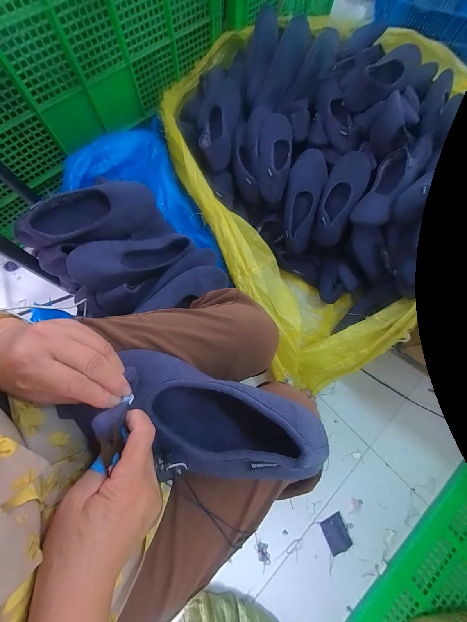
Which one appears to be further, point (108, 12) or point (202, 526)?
point (108, 12)

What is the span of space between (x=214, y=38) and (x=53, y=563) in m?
1.261

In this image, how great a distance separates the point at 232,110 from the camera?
78.9cm

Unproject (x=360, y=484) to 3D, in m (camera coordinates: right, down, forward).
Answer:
(0.354, 0.486, 0.684)

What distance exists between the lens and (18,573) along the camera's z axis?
0.440 feet

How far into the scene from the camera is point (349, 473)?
69.0 centimetres

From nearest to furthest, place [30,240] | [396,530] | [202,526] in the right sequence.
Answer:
[202,526] → [30,240] → [396,530]

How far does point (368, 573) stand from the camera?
62.6 cm

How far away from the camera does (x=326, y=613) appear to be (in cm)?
60.3

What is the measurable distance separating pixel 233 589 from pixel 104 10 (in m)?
1.435

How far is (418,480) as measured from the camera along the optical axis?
68.8cm

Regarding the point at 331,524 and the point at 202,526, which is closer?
the point at 202,526

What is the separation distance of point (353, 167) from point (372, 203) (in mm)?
130

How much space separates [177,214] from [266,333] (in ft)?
1.692

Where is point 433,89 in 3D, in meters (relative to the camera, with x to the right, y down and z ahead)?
(0.704, -0.782, 0.861)

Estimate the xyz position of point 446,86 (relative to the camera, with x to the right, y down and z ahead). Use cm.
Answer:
(73.2, -77.3, 84.0)

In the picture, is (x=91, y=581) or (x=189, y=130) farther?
(x=189, y=130)

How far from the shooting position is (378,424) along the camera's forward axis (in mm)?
726

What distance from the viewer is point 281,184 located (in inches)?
26.69

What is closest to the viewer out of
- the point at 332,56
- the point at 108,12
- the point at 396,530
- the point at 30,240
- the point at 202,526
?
the point at 202,526

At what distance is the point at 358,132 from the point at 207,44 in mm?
586

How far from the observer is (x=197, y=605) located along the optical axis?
22.70 inches

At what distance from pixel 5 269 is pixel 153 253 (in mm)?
647
